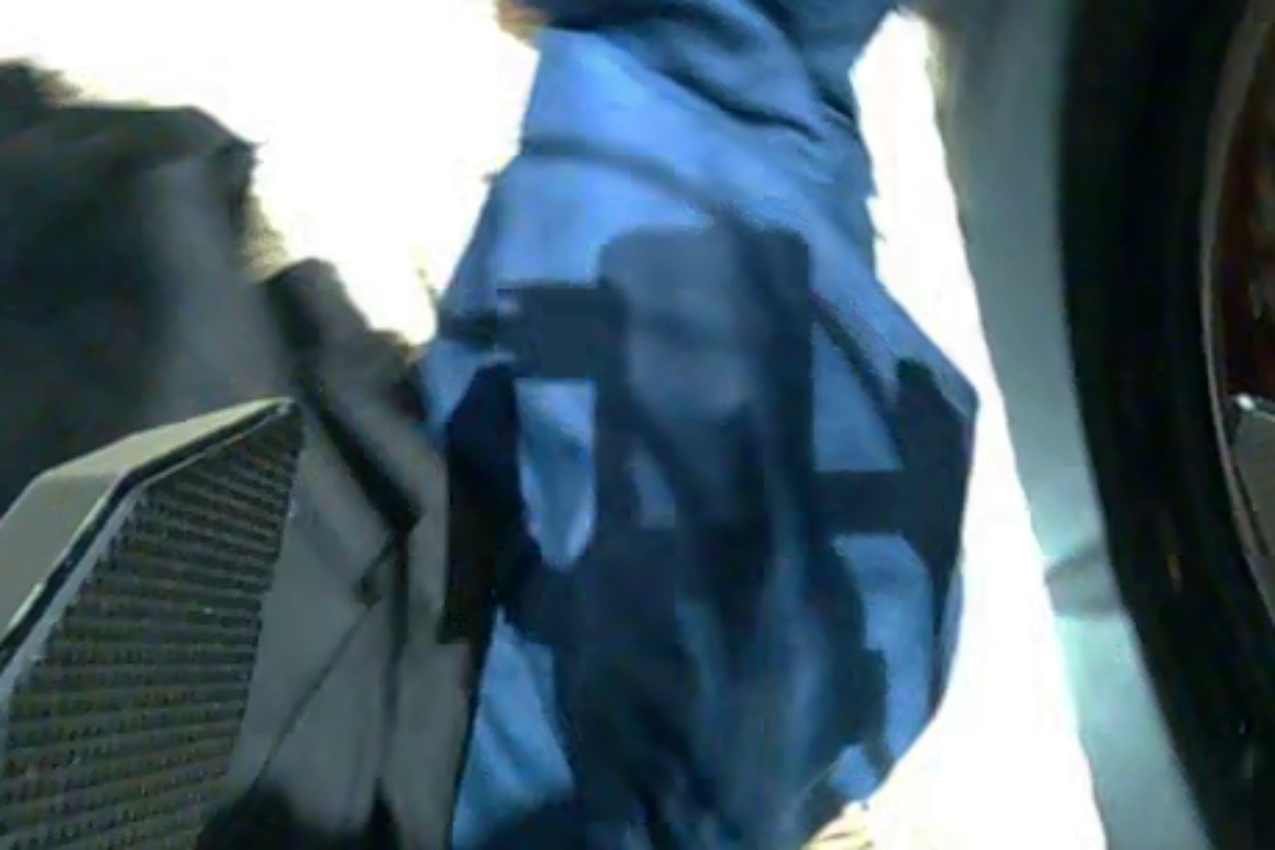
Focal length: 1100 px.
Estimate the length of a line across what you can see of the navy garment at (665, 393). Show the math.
Real span ≈ 12.1 cm
Edge pixels: (430, 402), (966, 383)
Span in the image = sqrt((966 - 430)^2 + (402 - 383)^2) = 536 px
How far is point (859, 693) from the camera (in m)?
0.230
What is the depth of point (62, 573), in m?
0.066
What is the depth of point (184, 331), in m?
0.246
